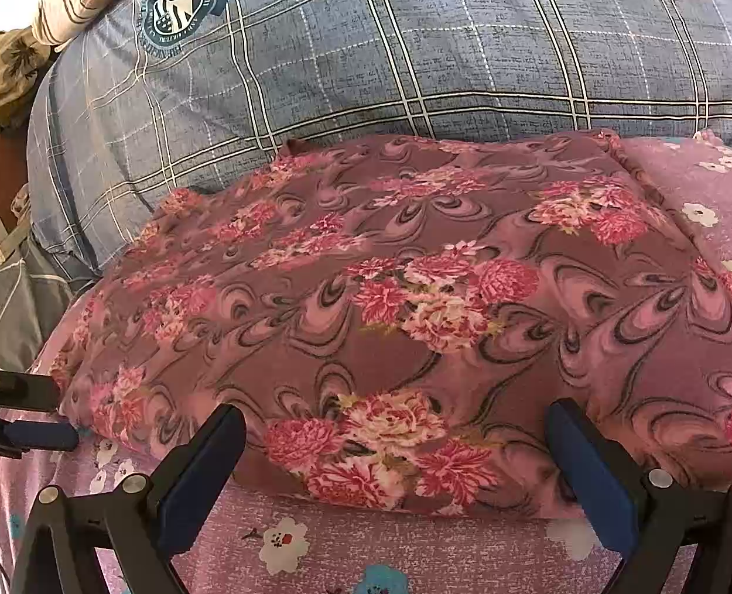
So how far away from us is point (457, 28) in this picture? approx. 24.0 centimeters
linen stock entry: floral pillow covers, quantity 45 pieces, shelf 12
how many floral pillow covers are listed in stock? 45 pieces
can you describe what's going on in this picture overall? a maroon floral piece of bedding, probably a pillow, is lying on a pinkish purple sheet with little flowers on it. behind it there's a big blue plaid piece of bedding with a round printed emblem. dark gripper fingers with blue pads poke in from the bottom and left edges.
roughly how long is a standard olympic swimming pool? an olympic pool is 50 metres long.
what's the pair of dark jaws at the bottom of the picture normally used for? they're for gripping and picking things up.
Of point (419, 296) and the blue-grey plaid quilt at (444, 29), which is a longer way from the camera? the blue-grey plaid quilt at (444, 29)
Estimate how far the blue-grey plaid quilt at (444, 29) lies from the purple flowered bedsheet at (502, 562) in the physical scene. approx. 34.9 centimeters
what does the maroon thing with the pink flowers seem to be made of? it looks like it's made of soft printed fabric.
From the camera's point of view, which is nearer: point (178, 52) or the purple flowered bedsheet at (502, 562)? the purple flowered bedsheet at (502, 562)
